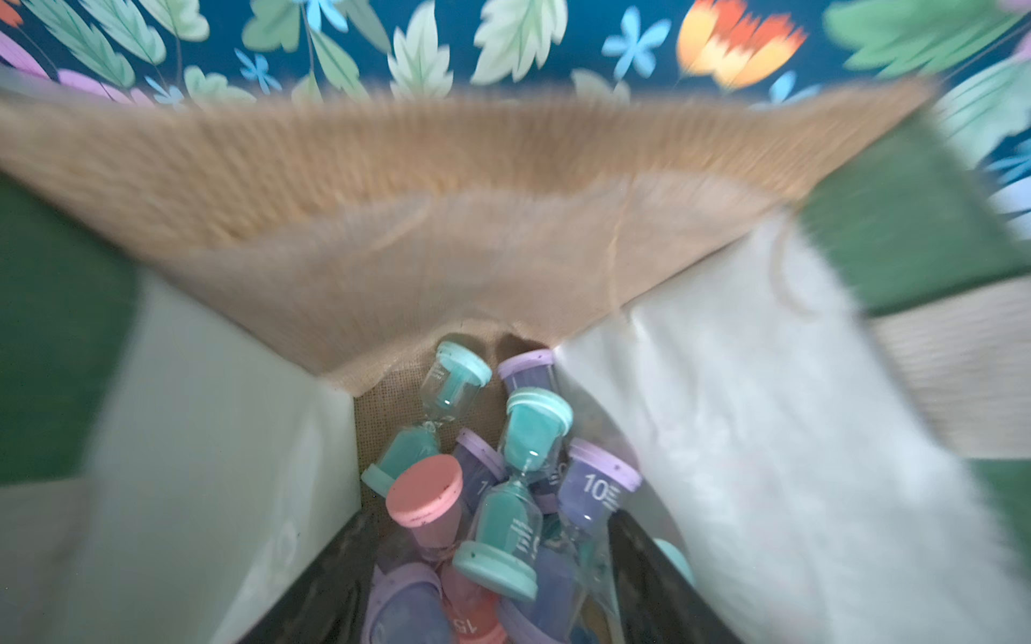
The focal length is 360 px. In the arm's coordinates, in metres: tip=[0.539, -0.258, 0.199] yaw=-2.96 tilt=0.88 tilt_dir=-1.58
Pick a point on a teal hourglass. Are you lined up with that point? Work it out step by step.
Teal hourglass: pixel (521, 491)
Spot straight below the gripper: (453, 504)
Offset right in the image ≈ 0.036 m
Offset up in the image ≈ 0.006 m
Image right, in the arm's axes = (cos(yaw), sin(yaw)) = (cos(-2.96), sin(-2.96)) = (-0.984, -0.181)
Image up, in the arm's axes = (-sin(yaw), cos(yaw)) = (0.181, -0.984)
Move = offset right × image right + offset up × image up = 0.036 × (-0.984, -0.181) + 0.006 × (0.181, -0.984) = (-0.034, -0.012) m
Target = tip + move = (0.539, -0.258) + (-0.034, -0.012) = (0.505, -0.270) m
Length of the move = √((-0.034)² + (-0.012)²) = 0.036 m
Lined up (within 0.02 m)? 0.036 ≥ 0.02, so no
